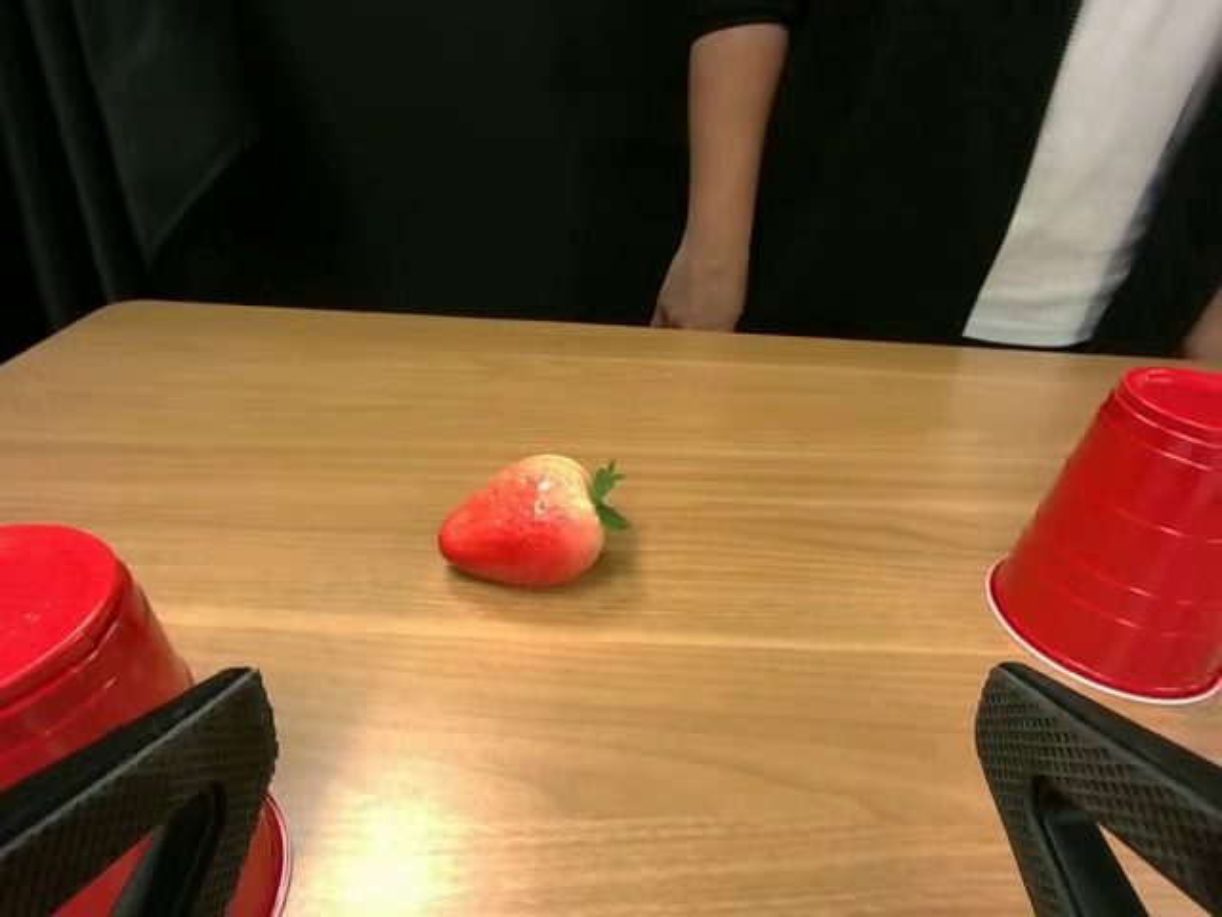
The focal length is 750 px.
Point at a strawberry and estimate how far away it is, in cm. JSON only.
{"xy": [527, 530], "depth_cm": 31.4}
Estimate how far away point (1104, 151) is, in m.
0.578
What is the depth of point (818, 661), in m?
0.307
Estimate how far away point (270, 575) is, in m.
0.332
